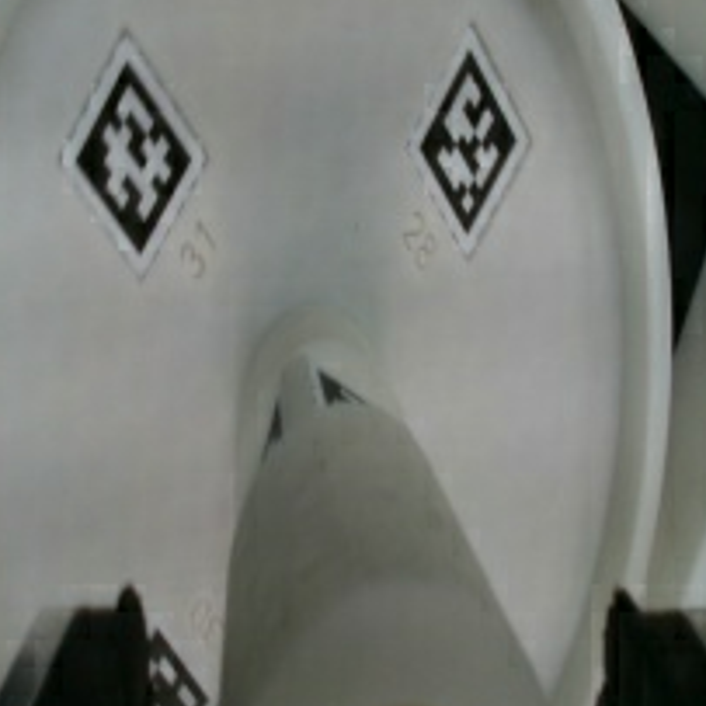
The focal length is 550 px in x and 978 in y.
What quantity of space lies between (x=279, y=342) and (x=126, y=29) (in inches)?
2.20

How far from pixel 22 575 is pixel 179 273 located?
0.200ft

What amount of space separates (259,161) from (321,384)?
1.87 inches

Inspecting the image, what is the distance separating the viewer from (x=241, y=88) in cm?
13.9

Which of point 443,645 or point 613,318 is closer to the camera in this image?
point 443,645

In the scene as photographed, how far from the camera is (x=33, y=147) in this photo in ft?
0.430

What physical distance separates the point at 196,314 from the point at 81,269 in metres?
0.028

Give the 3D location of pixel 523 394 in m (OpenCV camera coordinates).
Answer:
(0.050, 0.007, 0.163)

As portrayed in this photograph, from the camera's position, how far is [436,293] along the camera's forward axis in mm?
155

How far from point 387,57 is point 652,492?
0.104 m

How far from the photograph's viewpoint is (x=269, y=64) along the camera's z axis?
0.139 meters

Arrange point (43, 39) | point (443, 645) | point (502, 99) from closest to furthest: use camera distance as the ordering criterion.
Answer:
point (443, 645) → point (43, 39) → point (502, 99)

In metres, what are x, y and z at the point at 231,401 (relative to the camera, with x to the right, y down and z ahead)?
(-0.033, 0.007, 0.148)

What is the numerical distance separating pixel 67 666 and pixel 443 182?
112 mm

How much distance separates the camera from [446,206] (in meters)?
0.152

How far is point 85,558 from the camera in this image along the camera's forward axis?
14.6 cm

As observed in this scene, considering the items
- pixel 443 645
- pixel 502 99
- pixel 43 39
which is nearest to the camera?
pixel 443 645

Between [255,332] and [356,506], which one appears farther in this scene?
[255,332]

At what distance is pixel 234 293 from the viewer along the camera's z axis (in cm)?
14.4

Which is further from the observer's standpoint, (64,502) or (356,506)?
(64,502)

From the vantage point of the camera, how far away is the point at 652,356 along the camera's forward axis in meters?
0.156

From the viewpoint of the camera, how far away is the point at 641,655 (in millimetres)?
77

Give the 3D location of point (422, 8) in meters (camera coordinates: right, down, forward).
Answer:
(0.018, -0.051, 0.144)
